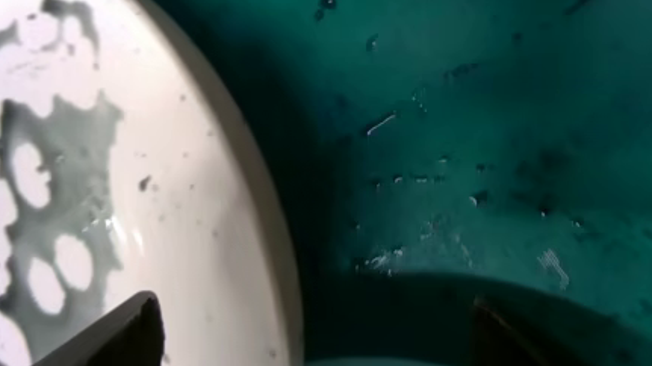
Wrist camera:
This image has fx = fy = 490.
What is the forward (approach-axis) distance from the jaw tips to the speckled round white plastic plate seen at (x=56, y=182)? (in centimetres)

About 5.5 cm.

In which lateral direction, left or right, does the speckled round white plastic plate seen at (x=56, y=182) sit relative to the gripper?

Left.

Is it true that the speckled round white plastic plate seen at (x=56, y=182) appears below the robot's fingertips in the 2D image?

No.

